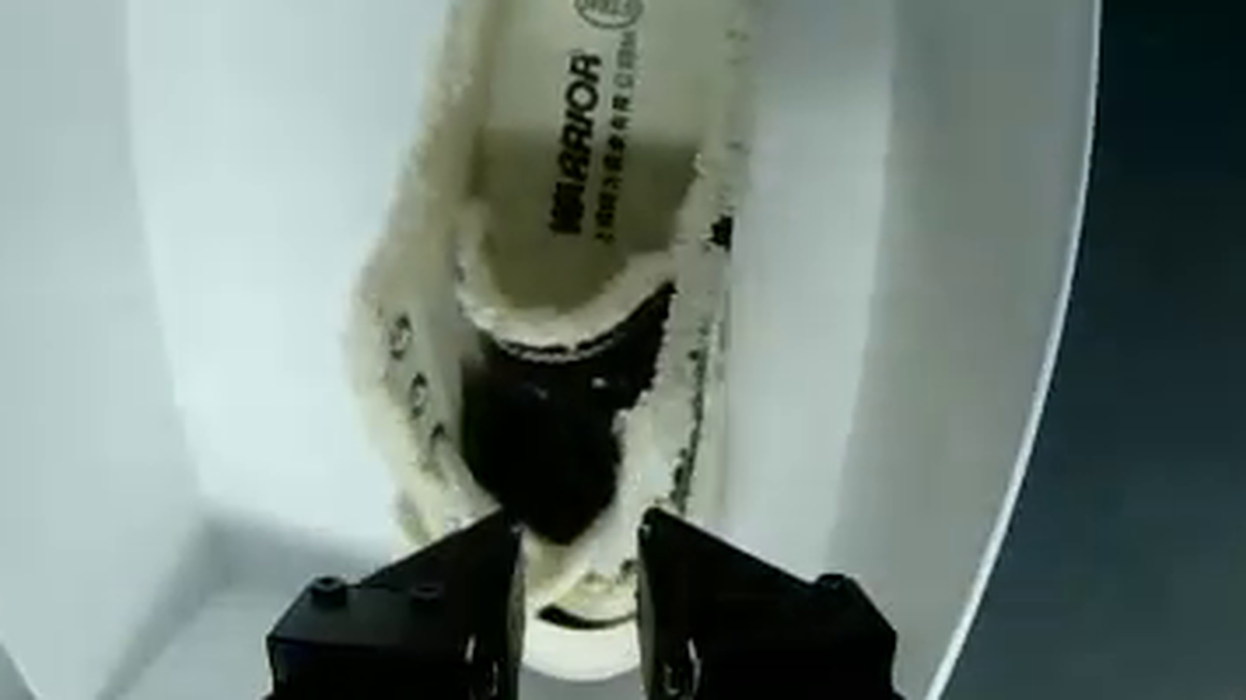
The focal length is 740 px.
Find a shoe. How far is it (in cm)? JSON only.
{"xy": [544, 281], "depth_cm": 20.0}
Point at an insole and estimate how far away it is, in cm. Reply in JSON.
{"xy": [607, 61], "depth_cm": 18.8}
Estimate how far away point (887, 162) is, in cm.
20.4
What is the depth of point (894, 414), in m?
0.170
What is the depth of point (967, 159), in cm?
12.0
